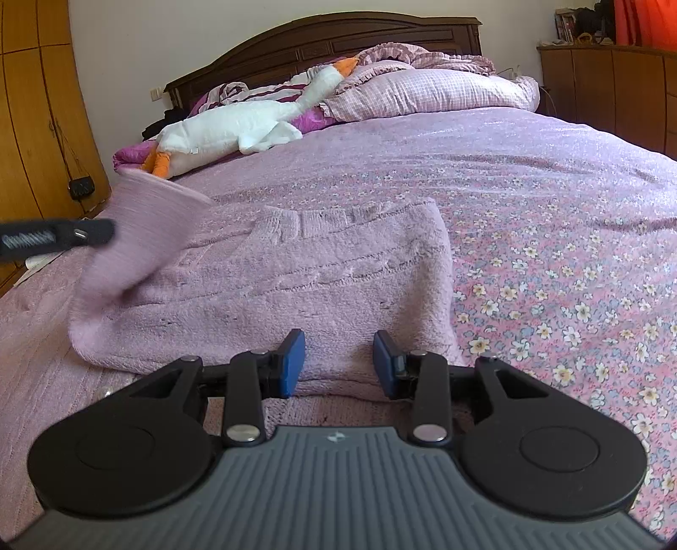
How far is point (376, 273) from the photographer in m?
0.20

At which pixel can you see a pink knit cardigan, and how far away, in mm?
(338, 270), 208 mm

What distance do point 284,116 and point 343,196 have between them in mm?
851

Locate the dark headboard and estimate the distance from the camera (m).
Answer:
(321, 38), 1.588 m

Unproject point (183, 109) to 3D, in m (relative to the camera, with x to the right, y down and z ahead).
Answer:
(-1.044, -1.065, 1.792)

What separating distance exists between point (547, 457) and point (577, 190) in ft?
1.14

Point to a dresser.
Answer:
[613, 85]

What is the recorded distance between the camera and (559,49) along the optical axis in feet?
4.14

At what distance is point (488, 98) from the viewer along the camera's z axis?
0.98 metres

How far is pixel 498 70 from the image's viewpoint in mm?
1605

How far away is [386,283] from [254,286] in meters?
0.09

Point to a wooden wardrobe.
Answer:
(38,105)

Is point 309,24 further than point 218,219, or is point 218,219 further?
point 309,24

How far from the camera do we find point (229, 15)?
1516 mm

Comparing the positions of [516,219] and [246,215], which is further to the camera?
[246,215]

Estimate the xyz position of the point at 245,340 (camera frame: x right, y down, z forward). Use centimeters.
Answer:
(-4.8, 3.9, 15.8)

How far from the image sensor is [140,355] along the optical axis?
0.15 meters

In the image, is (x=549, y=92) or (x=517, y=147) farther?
(x=549, y=92)

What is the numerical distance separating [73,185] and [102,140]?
0.50 meters

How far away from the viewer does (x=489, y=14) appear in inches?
55.51

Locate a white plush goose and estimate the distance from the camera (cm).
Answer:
[237,123], 97.6 cm

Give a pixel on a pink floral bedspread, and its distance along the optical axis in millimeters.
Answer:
(571, 253), 188 millimeters

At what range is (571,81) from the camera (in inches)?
50.16
